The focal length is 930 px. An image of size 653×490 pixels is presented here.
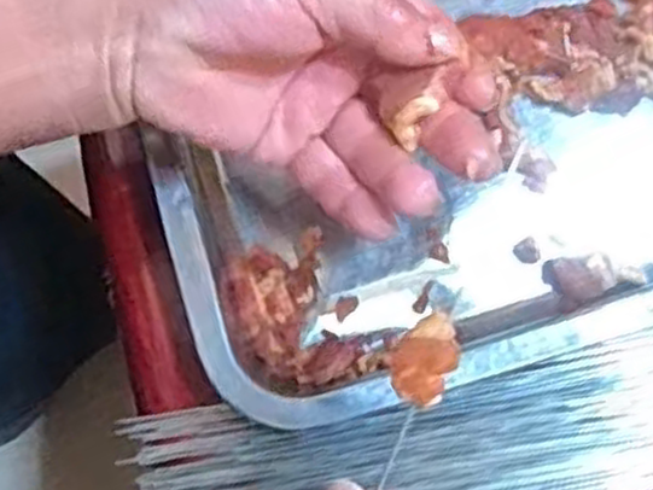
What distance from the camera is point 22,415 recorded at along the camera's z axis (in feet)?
2.531

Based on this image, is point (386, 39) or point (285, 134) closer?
point (386, 39)

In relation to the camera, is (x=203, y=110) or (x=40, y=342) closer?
(x=203, y=110)

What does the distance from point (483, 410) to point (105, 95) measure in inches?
7.47

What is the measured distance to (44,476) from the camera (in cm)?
80.3

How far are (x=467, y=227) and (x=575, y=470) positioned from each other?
10.08 inches

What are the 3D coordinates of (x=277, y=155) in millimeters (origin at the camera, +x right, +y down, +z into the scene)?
(-18, -34, 348)

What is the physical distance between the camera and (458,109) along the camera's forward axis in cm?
32.0

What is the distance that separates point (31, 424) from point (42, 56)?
0.563m

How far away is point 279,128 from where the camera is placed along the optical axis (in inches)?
13.53

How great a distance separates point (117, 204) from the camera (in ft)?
1.339

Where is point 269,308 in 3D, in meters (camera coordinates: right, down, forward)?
(-0.023, 0.025, 0.381)

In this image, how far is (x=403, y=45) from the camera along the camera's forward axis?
1.020ft

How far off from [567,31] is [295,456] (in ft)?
0.727

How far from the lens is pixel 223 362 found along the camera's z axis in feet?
1.179

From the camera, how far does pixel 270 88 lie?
1.100 feet

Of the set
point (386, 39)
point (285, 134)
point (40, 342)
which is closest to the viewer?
point (386, 39)

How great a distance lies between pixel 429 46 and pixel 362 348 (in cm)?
13.2

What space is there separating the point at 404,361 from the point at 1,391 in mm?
495

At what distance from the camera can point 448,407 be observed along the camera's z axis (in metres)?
0.374

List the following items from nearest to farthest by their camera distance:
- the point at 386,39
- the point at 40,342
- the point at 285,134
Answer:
1. the point at 386,39
2. the point at 285,134
3. the point at 40,342

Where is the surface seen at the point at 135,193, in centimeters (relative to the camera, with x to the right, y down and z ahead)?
(-8.2, -2.3, 40.7)
